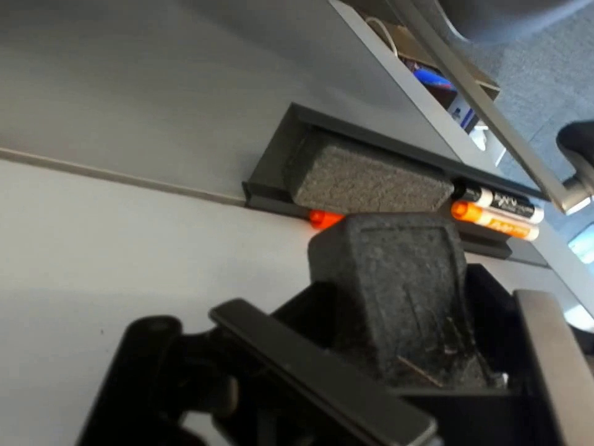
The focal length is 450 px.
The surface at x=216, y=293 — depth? 9.9 in
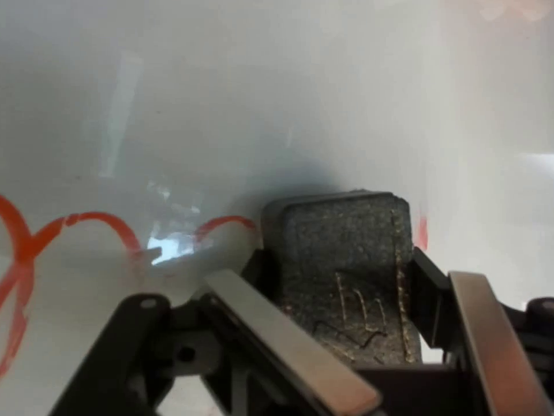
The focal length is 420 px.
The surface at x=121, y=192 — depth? 5.3 in
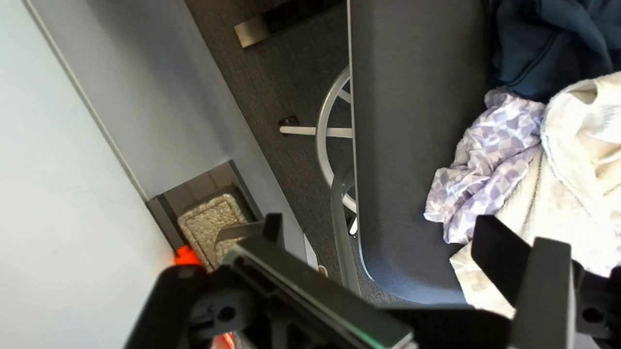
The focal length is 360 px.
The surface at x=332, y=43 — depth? 44.0 in
